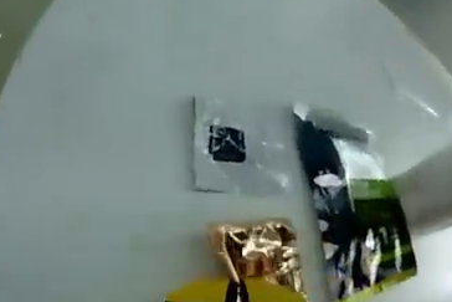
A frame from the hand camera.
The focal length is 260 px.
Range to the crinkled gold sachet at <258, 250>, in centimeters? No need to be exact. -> 14 centimeters
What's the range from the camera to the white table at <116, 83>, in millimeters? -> 143 millimeters
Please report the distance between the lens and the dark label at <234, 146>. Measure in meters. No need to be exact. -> 0.16 meters
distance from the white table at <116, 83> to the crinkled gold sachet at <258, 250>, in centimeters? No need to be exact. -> 13 centimeters
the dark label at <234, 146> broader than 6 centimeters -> Nope
